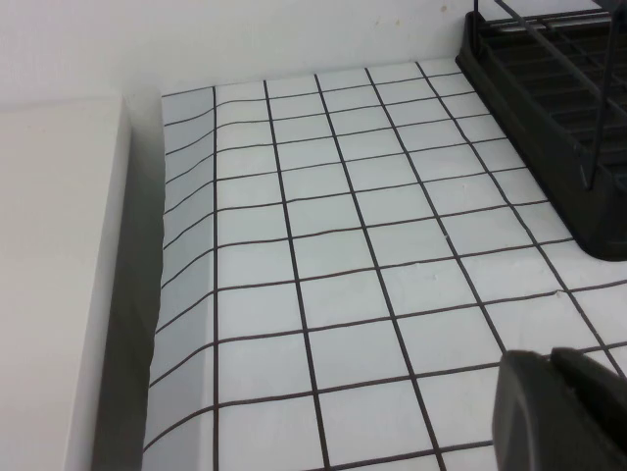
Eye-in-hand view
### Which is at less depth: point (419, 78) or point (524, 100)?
point (524, 100)

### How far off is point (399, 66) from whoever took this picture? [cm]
57.8

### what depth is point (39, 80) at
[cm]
53.8

